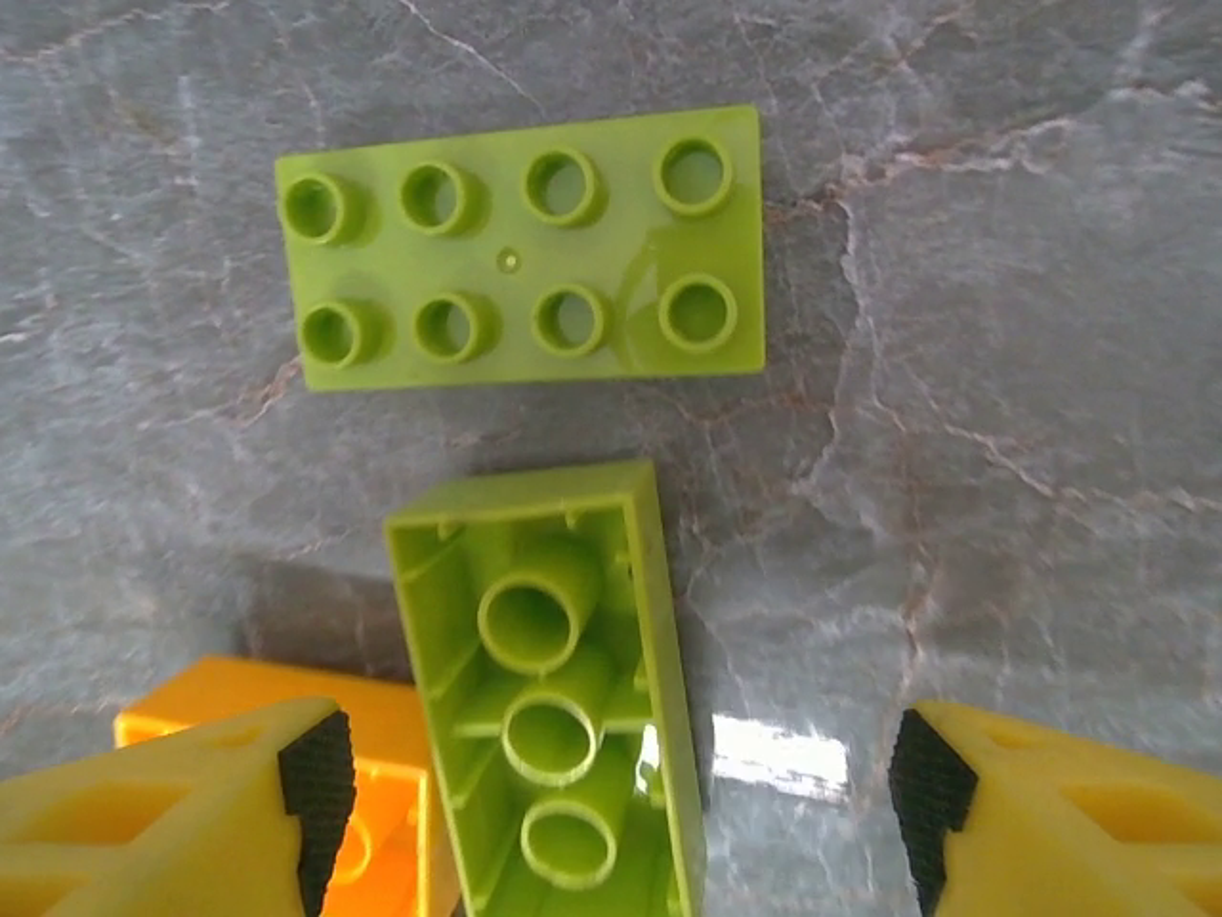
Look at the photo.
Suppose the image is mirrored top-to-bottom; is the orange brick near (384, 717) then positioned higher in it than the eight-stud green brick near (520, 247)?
Yes.

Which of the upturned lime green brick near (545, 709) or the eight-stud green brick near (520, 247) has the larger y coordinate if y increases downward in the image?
The upturned lime green brick.

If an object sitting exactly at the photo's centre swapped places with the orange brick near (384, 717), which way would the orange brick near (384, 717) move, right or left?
Right.

